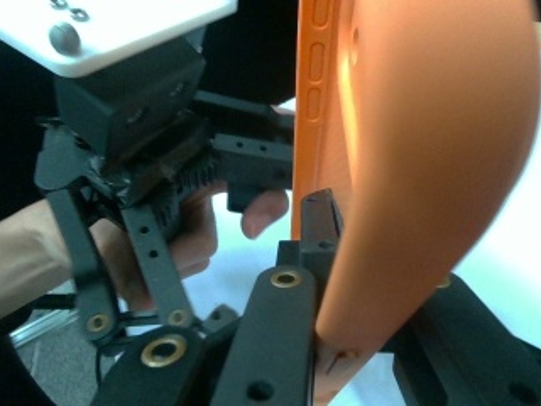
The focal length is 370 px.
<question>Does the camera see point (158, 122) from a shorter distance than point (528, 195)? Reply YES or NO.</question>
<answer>YES</answer>
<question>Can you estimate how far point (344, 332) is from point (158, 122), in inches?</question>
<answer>Roughly 4.5 inches in a straight line.</answer>
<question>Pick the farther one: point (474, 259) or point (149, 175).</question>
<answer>Probably point (474, 259).</answer>
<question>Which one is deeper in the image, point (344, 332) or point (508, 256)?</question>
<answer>Point (508, 256), I'd say.</answer>
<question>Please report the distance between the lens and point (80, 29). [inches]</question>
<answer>4.6 inches.</answer>
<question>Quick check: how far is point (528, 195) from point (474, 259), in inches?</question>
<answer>About 2.8 inches, straight-line.</answer>
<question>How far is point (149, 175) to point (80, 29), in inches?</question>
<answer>Roughly 2.0 inches in a straight line.</answer>
